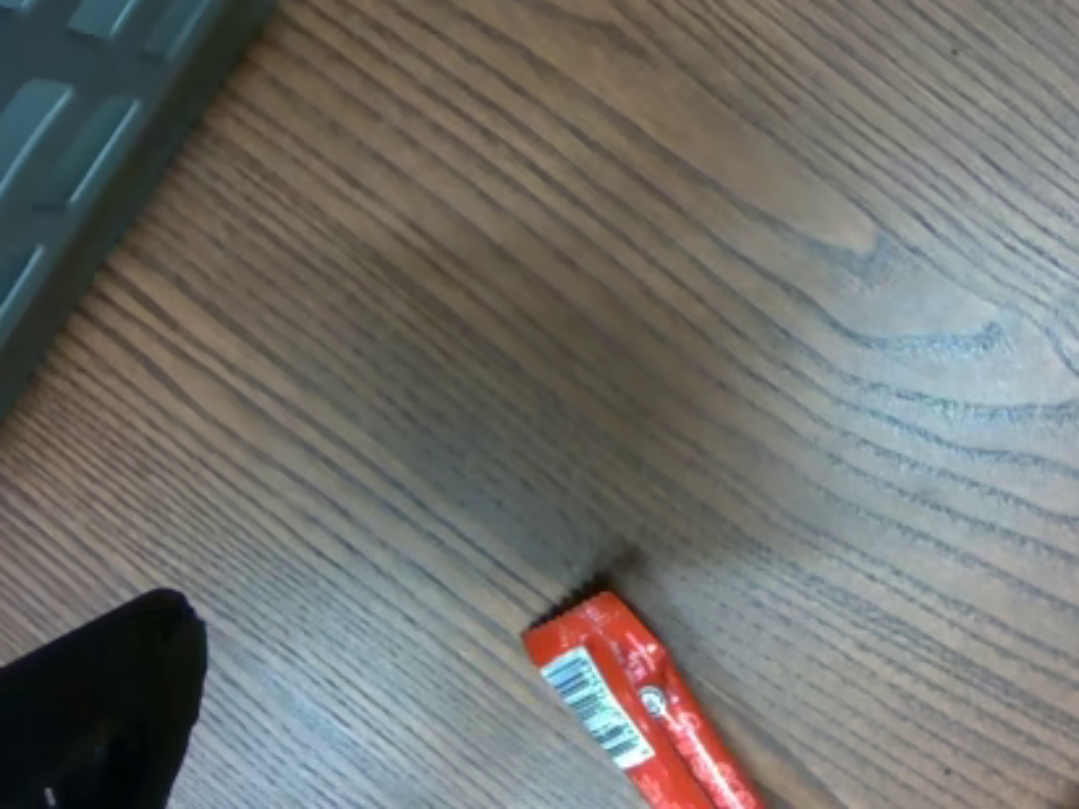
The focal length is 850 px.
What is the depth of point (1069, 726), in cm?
22.6
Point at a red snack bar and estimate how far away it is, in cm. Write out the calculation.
Location: (640, 710)
Edge pixels: (608, 750), (684, 686)
Apparent size = √((684 - 608)² + (750 - 686)²) = 99 px
Physical size ≈ 2.6 cm
Depth = focal length · physical size / apparent size = 850 · 2.6 / 99 = 22.3 cm
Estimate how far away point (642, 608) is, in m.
0.227
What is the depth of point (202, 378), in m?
0.226
